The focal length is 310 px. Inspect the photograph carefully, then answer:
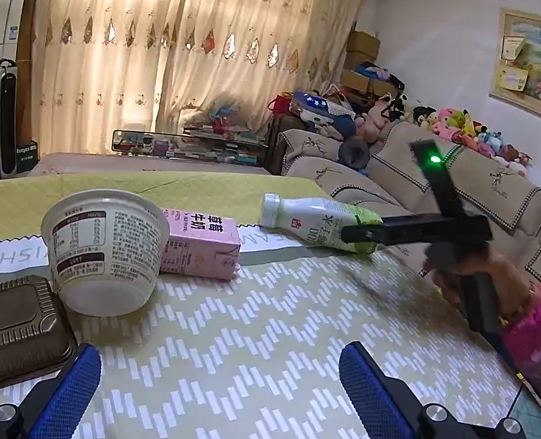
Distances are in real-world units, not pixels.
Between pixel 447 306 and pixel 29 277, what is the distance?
0.44m

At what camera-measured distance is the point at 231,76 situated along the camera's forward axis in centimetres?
264.2

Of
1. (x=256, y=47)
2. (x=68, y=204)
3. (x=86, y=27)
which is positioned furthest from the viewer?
(x=256, y=47)

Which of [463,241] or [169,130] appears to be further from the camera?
[169,130]

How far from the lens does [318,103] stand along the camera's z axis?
2.35m

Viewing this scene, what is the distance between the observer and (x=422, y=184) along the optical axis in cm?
185.2

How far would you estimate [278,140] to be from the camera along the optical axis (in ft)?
8.18

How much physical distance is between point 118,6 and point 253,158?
1813mm

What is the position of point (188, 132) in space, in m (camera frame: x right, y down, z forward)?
(-0.681, -0.769, 2.573)

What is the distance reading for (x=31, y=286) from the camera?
15.4 cm

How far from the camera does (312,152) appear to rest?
7.232 ft

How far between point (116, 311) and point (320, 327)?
0.16 meters

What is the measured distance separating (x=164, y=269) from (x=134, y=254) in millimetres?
85

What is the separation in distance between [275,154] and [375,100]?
1022mm

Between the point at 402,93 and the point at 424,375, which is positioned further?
the point at 402,93

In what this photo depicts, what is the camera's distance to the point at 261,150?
269.4 cm

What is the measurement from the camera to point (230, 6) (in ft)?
7.55

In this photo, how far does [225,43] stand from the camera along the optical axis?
2472mm

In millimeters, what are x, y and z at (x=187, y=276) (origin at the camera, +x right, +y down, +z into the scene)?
(-71, 49, 258)

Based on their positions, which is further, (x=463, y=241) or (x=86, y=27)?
(x=86, y=27)

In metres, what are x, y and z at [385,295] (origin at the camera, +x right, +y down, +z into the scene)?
(0.130, 0.079, 0.326)

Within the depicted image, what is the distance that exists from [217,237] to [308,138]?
2110 millimetres

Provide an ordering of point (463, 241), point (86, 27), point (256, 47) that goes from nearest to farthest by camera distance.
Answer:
point (463, 241) < point (86, 27) < point (256, 47)
